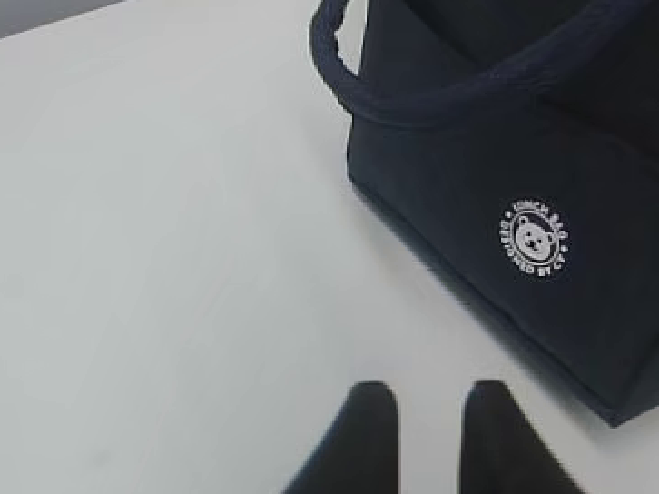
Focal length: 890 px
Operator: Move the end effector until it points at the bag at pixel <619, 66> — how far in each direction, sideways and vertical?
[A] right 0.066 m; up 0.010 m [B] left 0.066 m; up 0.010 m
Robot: A
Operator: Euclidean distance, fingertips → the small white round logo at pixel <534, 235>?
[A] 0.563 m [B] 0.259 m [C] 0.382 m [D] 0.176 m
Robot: B
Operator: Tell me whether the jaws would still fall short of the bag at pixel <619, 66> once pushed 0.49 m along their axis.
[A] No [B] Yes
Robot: A
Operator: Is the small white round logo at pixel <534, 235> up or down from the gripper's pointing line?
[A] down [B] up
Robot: A
